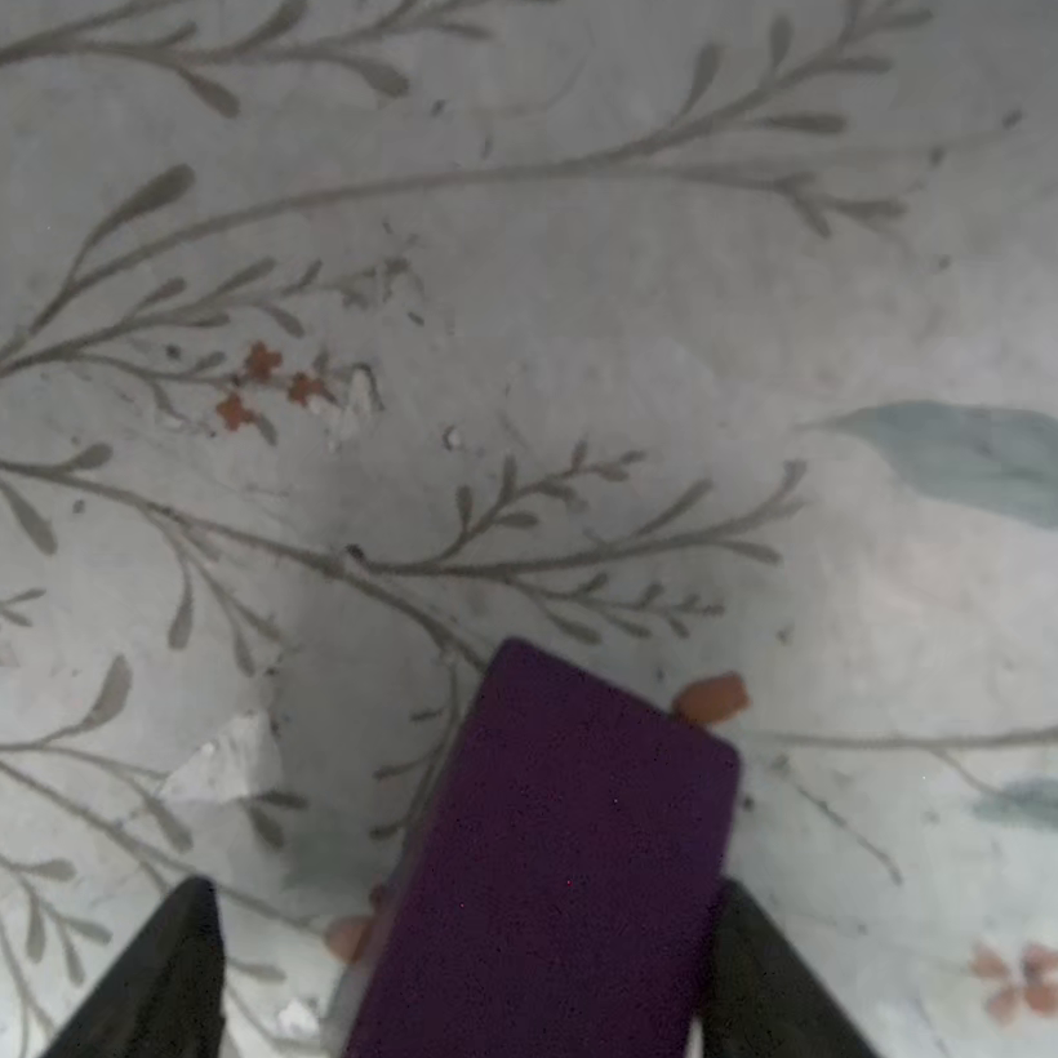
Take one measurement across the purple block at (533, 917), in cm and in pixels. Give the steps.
Actual size ≈ 3.1 cm
Opposite edges: (405, 861), (700, 991)
Size in the image = √((700 - 405)² + (991 - 861)²) = 322 px
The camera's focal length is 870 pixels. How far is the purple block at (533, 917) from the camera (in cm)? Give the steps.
Depth = focal length · actual size / size in the image = 870 · 3.1 / 322 = 8.4 cm
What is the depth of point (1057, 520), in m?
0.086
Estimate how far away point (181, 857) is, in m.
0.108
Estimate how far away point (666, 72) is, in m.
0.083
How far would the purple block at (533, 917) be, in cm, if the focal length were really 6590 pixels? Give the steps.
Depth = focal length · actual size / size in the image = 6590 · 3.1 / 322 = 63.4 cm
